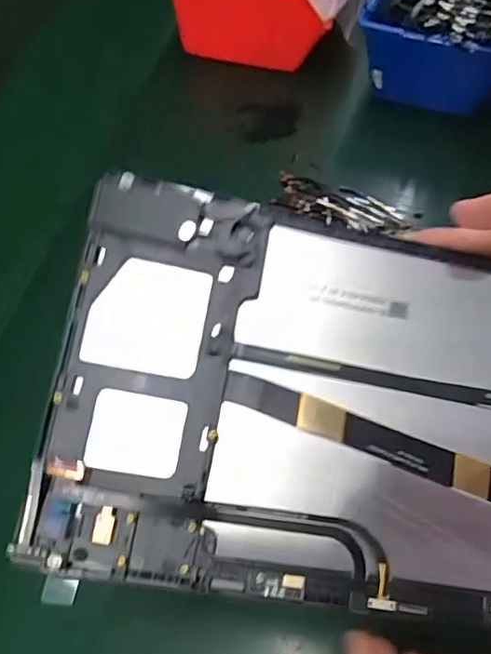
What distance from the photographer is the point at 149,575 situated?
0.188 m

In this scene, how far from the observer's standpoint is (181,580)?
18.7 centimetres

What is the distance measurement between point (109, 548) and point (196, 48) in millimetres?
441

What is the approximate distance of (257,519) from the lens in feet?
0.647

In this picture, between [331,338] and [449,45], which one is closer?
[331,338]

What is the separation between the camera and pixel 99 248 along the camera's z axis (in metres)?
0.235

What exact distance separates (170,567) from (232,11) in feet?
1.408

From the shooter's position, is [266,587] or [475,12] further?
[475,12]

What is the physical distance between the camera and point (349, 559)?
190mm

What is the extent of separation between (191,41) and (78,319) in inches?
14.42

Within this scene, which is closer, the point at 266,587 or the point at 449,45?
the point at 266,587

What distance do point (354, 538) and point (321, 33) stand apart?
406 millimetres

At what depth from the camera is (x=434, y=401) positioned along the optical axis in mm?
215

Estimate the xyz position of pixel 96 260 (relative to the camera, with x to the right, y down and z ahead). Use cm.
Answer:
(-5.5, -2.1, 23.5)

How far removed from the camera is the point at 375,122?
18.08 inches

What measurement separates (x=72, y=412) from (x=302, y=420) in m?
0.084

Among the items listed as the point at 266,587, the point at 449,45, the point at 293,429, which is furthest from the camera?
the point at 449,45

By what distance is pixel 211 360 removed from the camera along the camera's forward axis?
0.220 m

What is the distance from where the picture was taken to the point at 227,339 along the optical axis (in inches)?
8.73

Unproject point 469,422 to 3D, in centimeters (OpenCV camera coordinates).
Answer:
(9.1, 4.0, 21.1)

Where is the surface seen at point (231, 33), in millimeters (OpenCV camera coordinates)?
(-4, -218, 497)

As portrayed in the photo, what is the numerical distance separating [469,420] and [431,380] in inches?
0.88

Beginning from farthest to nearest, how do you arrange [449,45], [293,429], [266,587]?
[449,45], [293,429], [266,587]
